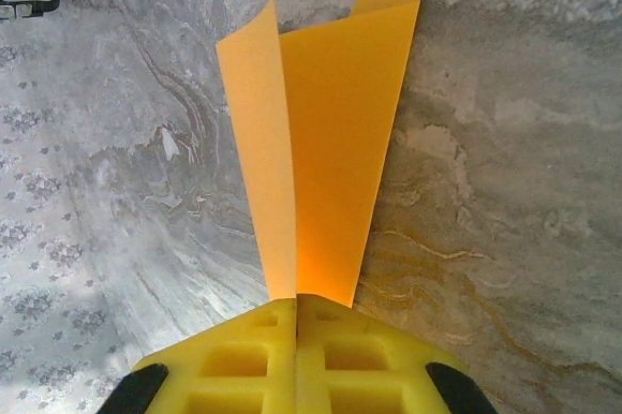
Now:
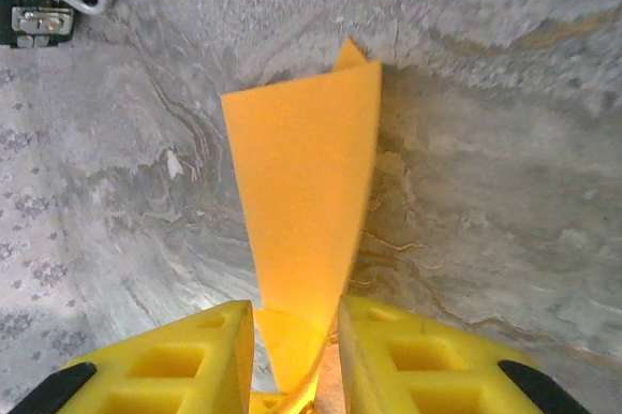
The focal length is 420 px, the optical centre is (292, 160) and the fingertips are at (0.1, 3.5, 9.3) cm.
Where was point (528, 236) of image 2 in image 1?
out of view
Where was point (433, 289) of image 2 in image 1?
[497, 313]
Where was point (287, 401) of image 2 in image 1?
out of view
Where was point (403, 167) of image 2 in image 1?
[454, 148]
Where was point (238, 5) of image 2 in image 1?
out of view
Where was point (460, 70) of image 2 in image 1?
out of view
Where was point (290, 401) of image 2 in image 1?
out of view
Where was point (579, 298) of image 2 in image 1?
out of view
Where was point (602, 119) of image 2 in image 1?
out of view
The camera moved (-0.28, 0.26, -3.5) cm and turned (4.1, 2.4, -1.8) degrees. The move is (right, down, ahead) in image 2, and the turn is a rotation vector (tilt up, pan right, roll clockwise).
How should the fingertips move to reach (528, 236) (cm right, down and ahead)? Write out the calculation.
In image 1: out of view, so can't triangulate
Depth by eye ~ 9.9 cm
Right of the camera = (x - centre x) * depth / focal length = (528 - 292) * 9.9 / 420 = 5.6 cm
Down from the camera = (y - centre y) * depth / focal length = (236 - 160) * 9.9 / 420 = 1.8 cm
From the fingertips = (right, down, depth) - fingertips = (5.6, 1.8, 9.9) - (0.1, 3.5, 9.3) = (5.5, -1.7, 0.6) cm
Is that point where the fingertips would close? no
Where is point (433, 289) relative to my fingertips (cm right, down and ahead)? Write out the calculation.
In image 1: (497, 313)
Lens distortion: small
Corrected for the turn = (497, 313) rotated by (-4.1, -2.4, 1.8) degrees = (476, 351)
Shift in y = 351 - 289 = 62 px
Pixels from centre = 351 - 160 = 191 px
Depth = (focal length * move down - pixels from centre * move ahead) / shift = (420 * 0.26 - 191 * (-3.5)) / 62 = (109.2 - (-668.5)) / 62 = 777.7 / 62 = 12.5 cm
Right of the camera = (x - centre x) * depth / focal length = (433 - 292) * 12.5 / 420 = 4.2 cm
Down from the camera = (y - centre y) * depth / focal length = (289 - 160) * 12.5 / 420 = 3.8 cm
From the fingertips = (right, down, depth) - fingertips = (4.2, 3.8, 12.5) - (0.1, 3.5, 9.3) = (4.1, 0.3, 3.2) cm
Is that point where the fingertips would close? no
